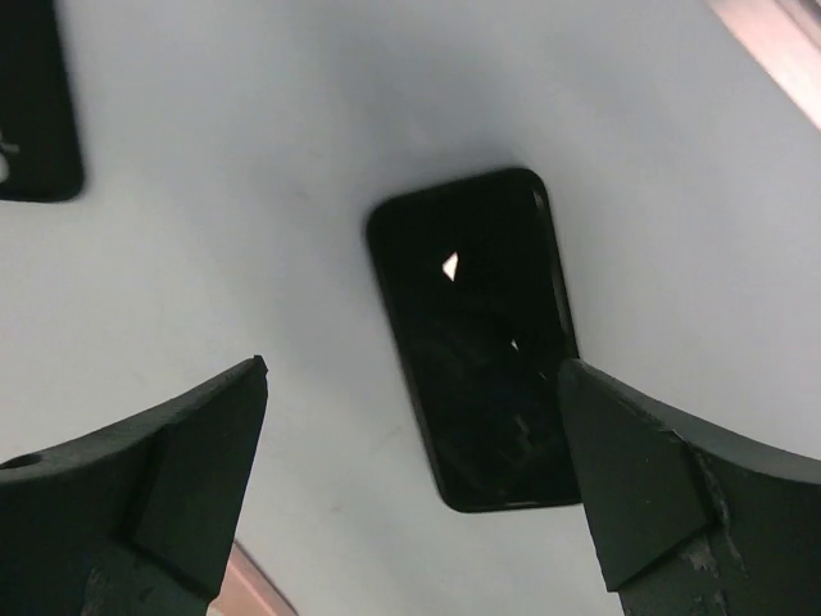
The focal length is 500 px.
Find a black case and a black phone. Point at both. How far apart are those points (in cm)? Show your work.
Black case: at (32, 102), depth ≈ 22.7 cm
Black phone: at (475, 333), depth ≈ 21.4 cm
Gap in the image plane ≈ 22.7 cm
Depth gap = 22.7 - 21.4 = 1.3 cm
Straight-line distance = sqrt(gap in the image plane^2 + depth gap^2) = sqrt(22.7^2 + 1.3^2) = 22.7 cm
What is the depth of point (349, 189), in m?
0.22
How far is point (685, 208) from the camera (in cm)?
19.0
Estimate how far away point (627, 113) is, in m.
0.18
